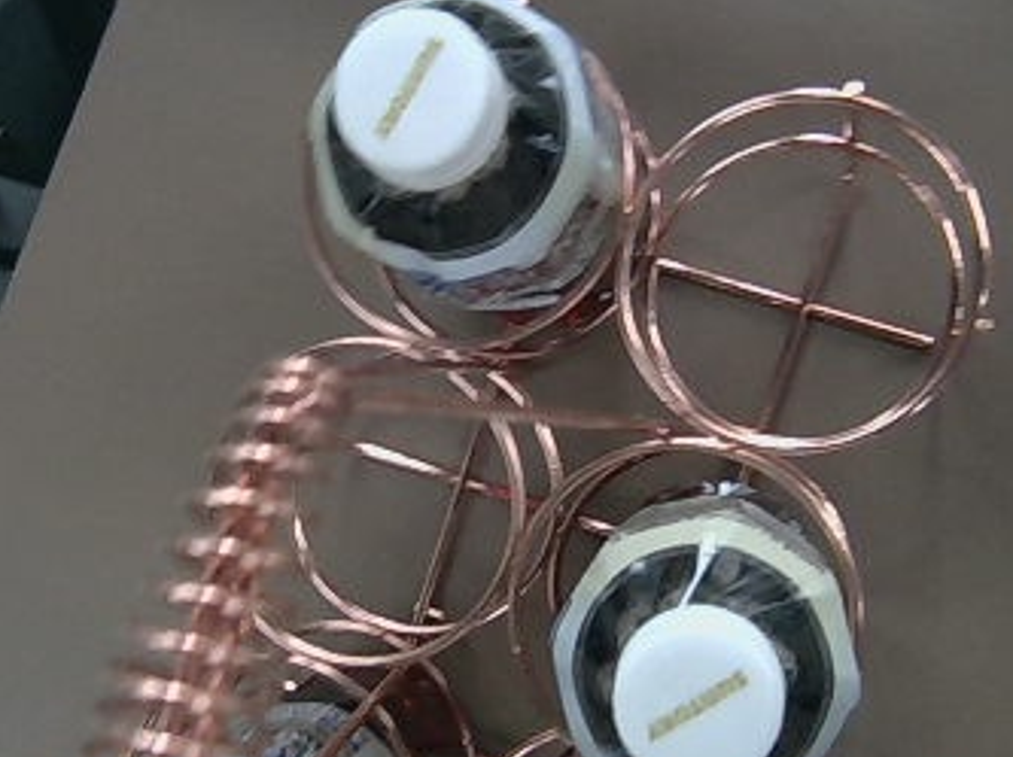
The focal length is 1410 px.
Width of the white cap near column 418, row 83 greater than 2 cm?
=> Yes.
